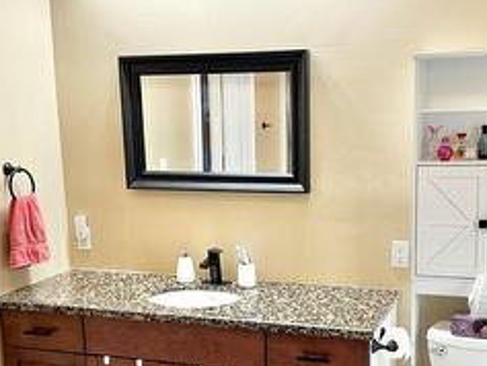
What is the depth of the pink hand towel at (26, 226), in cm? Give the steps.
Edge pixels: (19, 195), (30, 267)
Real size ≈ 31.3 cm
Apparent size = sqrt((30 - 19)^2 + (267 - 195)^2) = 73 px
Focal length ≈ 680 px
Depth = focal length * real size / apparent size = 680 * 31.3 / 73 = 291.6 cm
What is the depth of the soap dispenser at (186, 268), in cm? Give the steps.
Edge pixels: (184, 249), (184, 284)
Real size ≈ 16.1 cm
Apparent size = 284 - 249 = 35 px
Depth = focal length * real size / apparent size = 680 * 16.1 / 35 = 312.8 cm
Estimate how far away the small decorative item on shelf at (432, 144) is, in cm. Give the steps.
Edge pixels: (432, 125), (431, 160)
Real size ≈ 14.1 cm
Apparent size = sqrt((432 - 431)^2 + (160 - 125)^2) = 35 px
Depth = focal length * real size / apparent size = 680 * 14.1 / 35 = 273.9 cm
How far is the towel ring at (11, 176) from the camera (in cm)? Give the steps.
Edge pixels: (6, 162), (14, 198)
Real size ≈ 15.8 cm
Apparent size = sqrt((14 - 6)^2 + (198 - 162)^2) = 37 px
Depth = focal length * real size / apparent size = 680 * 15.8 / 37 = 290.4 cm
